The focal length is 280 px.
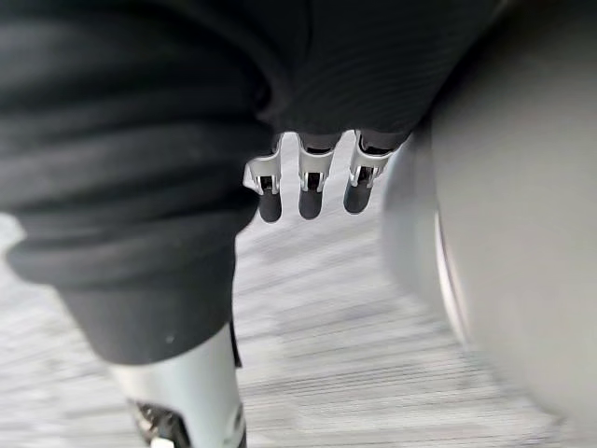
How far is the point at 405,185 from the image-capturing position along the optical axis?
0.365ft

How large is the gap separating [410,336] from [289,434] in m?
0.36

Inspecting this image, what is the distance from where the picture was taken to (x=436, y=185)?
9.6 centimetres

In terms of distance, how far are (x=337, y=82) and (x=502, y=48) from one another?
0.05m

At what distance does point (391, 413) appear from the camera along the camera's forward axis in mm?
558

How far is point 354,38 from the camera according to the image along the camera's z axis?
58mm

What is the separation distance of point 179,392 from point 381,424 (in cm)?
64.5

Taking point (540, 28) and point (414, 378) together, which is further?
point (414, 378)

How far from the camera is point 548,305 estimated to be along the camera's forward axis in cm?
7.9

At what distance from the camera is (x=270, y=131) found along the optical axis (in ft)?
0.21

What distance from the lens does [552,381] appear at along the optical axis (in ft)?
0.27

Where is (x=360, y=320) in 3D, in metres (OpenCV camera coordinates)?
(0.150, 0.185, 0.602)

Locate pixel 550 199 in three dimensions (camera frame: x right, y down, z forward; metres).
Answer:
(0.069, -0.009, 0.073)

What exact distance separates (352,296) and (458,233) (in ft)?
1.78

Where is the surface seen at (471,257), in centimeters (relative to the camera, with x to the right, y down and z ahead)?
(5.9, 0.8, 9.2)

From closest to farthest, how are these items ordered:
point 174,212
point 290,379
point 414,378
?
point 174,212 < point 414,378 < point 290,379

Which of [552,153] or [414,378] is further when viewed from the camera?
[414,378]

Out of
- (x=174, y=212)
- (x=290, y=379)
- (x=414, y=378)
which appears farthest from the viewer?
(x=290, y=379)

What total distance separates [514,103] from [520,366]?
0.08 meters

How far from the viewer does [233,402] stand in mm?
71

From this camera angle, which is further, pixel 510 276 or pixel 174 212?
pixel 510 276

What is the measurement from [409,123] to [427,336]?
0.55 meters

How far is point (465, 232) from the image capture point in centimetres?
9.2
